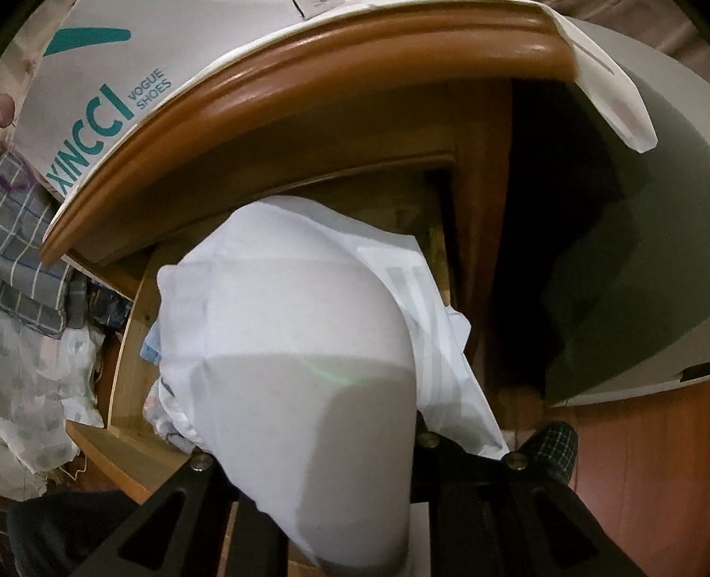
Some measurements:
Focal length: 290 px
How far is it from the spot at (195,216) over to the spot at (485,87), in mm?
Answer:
About 190 mm apart.
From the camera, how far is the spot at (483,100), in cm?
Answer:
9.6 cm.
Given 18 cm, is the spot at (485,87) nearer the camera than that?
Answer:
Yes.
